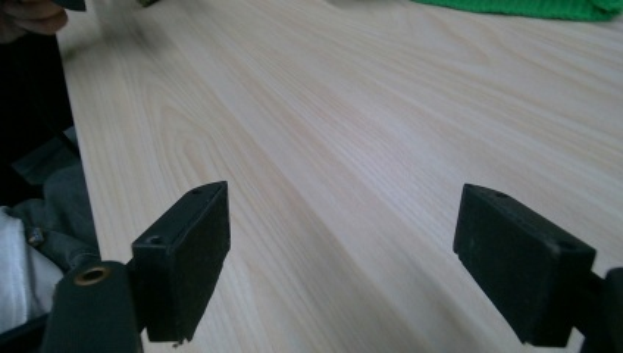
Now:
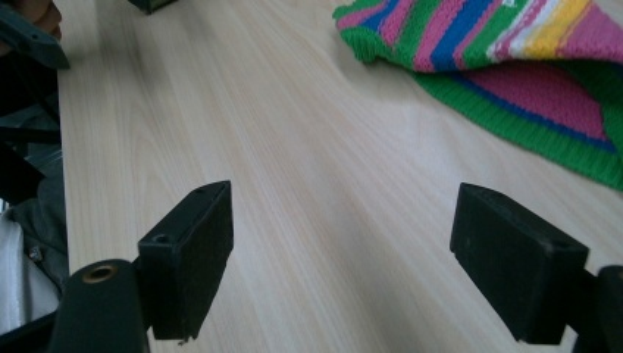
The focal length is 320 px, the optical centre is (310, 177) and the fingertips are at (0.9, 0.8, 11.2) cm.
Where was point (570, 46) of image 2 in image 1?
out of view
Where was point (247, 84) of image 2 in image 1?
[248, 30]
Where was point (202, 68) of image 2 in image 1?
[204, 29]
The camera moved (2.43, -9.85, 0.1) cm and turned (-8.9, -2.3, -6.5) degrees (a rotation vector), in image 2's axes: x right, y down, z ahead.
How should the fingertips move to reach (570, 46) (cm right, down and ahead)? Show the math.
In image 1: out of view, so can't triangulate
Depth by eye ≈ 14.6 cm
Right of the camera = (x - centre x) * depth / focal length = (570 - 310) * 14.6 / 320 = 11.9 cm
Down from the camera = (y - centre y) * depth / focal length = (46 - 177) * 14.6 / 320 = -6.0 cm
Offset = (right, down, depth) - fingertips = (11.9, -6.0, 14.6) - (0.9, 0.8, 11.2) = (11.0, -6.8, 3.4) cm
Between the fingers? no
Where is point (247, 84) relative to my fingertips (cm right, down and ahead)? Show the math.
In image 1: (248, 30)
Lens distortion: small
Corrected for the turn = (248, 30) rotated by (8.9, 2.3, 6.5) degrees = (278, -40)
Disparity in y = -40 - 84 = -124 px
Pixels from centre = -40 - 177 = -217 px
Depth = (focal length * move down - pixels from centre * move ahead) / disparity = (320 * (-9.85) - (-217) * 0.1) / (-124) = (-3152 - (-21.7)) / (-124) = -3130.3 / (-124) = 25.2 cm
Right of the camera = (x - centre x) * depth / focal length = (247 - 310) * 25.2 / 320 = -5.0 cm
Down from the camera = (y - centre y) * depth / focal length = (84 - 177) * 25.2 / 320 = -7.3 cm
Offset = (right, down, depth) - fingertips = (-5.0, -7.3, 25.2) - (0.9, 0.8, 11.2) = (-5.9, -8.1, 14.0) cm
Between the fingers? no
